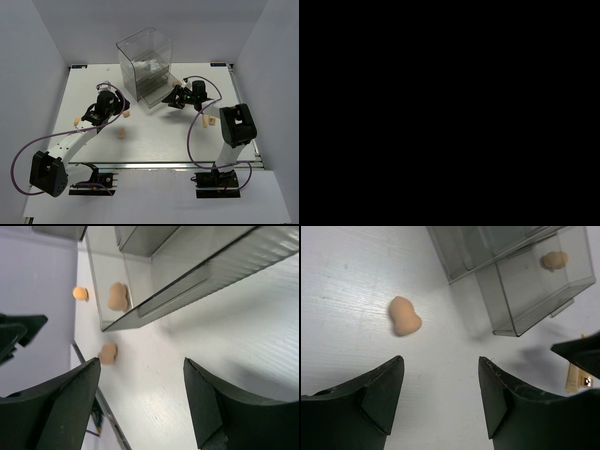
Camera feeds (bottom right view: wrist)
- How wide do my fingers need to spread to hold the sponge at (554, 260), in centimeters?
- 6.0 centimeters
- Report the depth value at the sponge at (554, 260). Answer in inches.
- 16.0 inches
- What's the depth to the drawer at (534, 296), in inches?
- 16.5 inches
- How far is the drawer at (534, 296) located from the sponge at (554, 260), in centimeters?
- 8.9 centimeters
